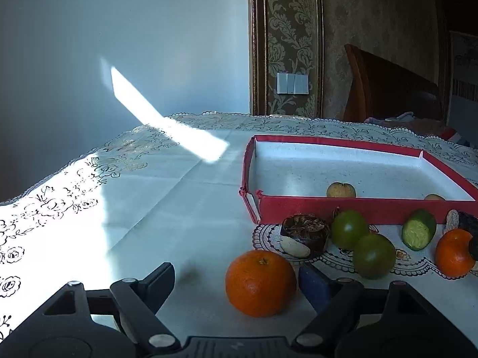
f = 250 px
> If the robot picked up the small brown round fruit at column 339, row 189, would it need to carry it left or right to reach the orange fruit at column 260, row 283?
Left.
> The orange fruit at column 260, row 283 stays put; to reach it, must the small brown round fruit at column 339, row 189 move farther from the camera or closer to it?
Closer.
> So the gripper opens to 20mm. Is the orange fruit at column 260, row 283 narrow enough for it? (yes/no)
No.
> is the small brown round fruit at column 339, row 189 down or up from the orange fruit at column 260, row 283 in the frame
Up.
